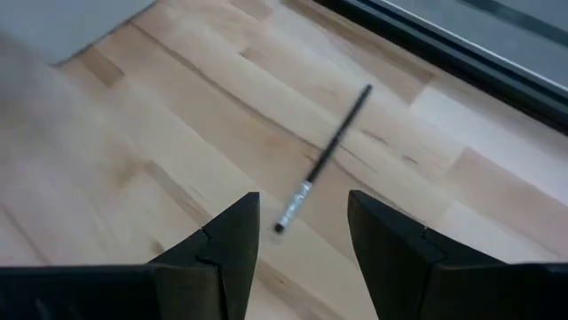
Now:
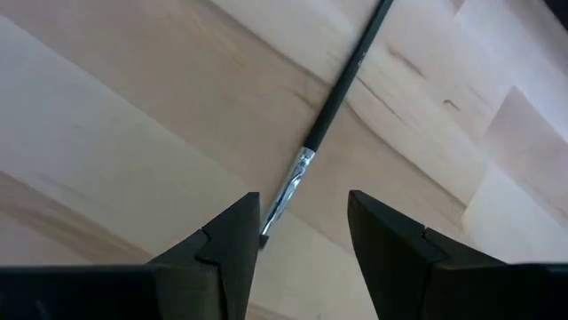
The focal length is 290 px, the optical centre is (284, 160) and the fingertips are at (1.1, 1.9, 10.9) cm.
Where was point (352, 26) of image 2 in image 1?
[336, 118]
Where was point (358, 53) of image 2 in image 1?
[341, 132]
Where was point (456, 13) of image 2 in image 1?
[411, 108]
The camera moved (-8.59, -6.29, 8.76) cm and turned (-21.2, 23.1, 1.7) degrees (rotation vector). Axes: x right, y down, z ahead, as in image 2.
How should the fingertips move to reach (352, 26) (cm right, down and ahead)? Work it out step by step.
Same point in image 1: (336, 118)
Lens distortion: small
Corrected for the turn = (336, 118) rotated by (21.2, -23.1, -1.7) degrees = (212, -6)
Disparity in x = 212 - 352 = -140 px
Pixels from centre = 212 - 284 = -72 px
Depth = (focal length · move right - pixels from centre · move ahead) / disparity = (290 · (-8.59) - (-72) · 8.76) / (-140) = (-2491.1 - (-630.72)) / (-140) = -1860.38 / (-140) = 13.3 cm
Right of the camera = (x - centre x) · depth / focal length = (352 - 284) · 13.3 / 290 = 3.1 cm
Down from the camera = (y - centre y) · depth / focal length = (26 - 160) · 13.3 / 290 = -6.1 cm
From the fingertips = (right, down, depth) - fingertips = (3.1, -6.1, 13.3) - (1.1, 1.9, 10.9) = (2.0, -8.0, 2.4) cm
Between the fingers? no
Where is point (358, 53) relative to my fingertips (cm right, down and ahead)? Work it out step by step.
Same point in image 1: (341, 132)
Lens distortion: small
Corrected for the turn = (341, 132) rotated by (21.2, -23.1, -1.7) degrees = (218, 12)
Disparity in x = 218 - 358 = -140 px
Pixels from centre = 218 - 284 = -66 px
Depth = (focal length · move right - pixels from centre · move ahead) / disparity = (290 · (-8.59) - (-66) · 8.76) / (-140) = (-2491.1 - (-578.16)) / (-140) = -1912.94 / (-140) = 13.7 cm
Right of the camera = (x - centre x) · depth / focal length = (358 - 284) · 13.7 / 290 = 3.5 cm
Down from the camera = (y - centre y) · depth / focal length = (53 - 160) · 13.7 / 290 = -5.1 cm
From the fingertips = (right, down, depth) - fingertips = (3.5, -5.1, 13.7) - (1.1, 1.9, 10.9) = (2.4, -7.0, 2.8) cm
Between the fingers? no
